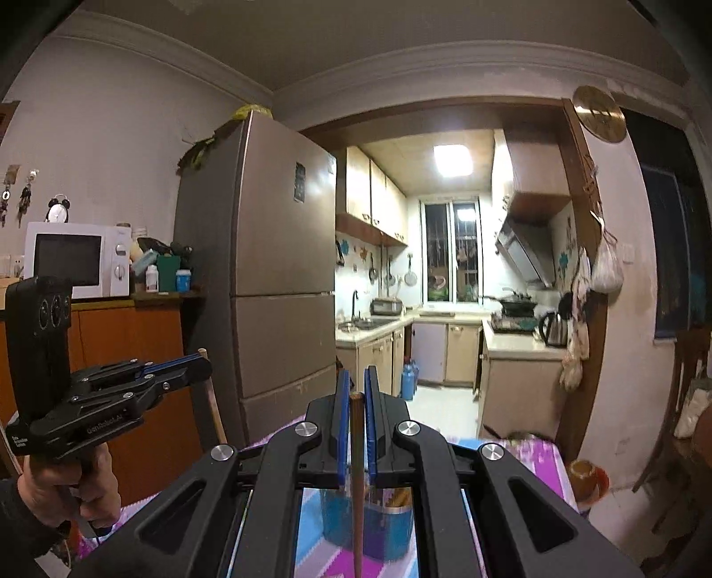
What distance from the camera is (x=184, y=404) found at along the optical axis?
0.863m

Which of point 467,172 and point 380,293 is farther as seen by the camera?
point 380,293

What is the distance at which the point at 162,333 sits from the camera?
0.803 metres

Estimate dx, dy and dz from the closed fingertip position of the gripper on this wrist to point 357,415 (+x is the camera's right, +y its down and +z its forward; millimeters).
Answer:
(0, 8, -27)

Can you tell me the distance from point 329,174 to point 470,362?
2.391 meters

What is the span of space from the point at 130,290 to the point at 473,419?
2.476m

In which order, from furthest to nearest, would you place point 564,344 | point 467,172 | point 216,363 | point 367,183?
1. point 467,172
2. point 367,183
3. point 564,344
4. point 216,363

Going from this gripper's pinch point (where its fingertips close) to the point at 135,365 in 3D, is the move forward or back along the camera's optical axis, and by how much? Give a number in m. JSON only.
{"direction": "forward", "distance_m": 0.030}

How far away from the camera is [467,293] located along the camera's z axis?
328.0cm

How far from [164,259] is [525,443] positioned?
1.271m

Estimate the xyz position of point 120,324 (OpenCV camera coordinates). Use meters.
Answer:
(-0.764, 0.069, 0.651)

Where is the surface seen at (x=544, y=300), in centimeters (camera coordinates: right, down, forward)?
(155.2, -2.0, 184.8)

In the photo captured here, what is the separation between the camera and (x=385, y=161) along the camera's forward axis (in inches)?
93.64

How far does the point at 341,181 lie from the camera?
1.910m

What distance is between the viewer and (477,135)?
5.657 feet

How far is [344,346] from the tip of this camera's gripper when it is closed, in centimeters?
163.3

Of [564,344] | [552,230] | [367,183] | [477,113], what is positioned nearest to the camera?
[477,113]

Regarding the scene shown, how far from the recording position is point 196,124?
1118mm

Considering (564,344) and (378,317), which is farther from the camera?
(378,317)

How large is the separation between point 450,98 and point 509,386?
5.264ft

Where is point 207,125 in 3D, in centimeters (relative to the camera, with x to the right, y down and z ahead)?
(-86.2, -104.0, 118.3)

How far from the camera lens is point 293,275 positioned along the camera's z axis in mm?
1044

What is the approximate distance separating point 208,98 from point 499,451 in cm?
191.1

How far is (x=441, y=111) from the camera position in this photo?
115.5 centimetres

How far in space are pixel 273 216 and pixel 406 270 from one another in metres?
2.698

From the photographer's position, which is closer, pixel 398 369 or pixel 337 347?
pixel 337 347

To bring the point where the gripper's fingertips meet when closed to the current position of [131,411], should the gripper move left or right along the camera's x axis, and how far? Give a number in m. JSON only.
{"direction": "left", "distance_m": 0.125}
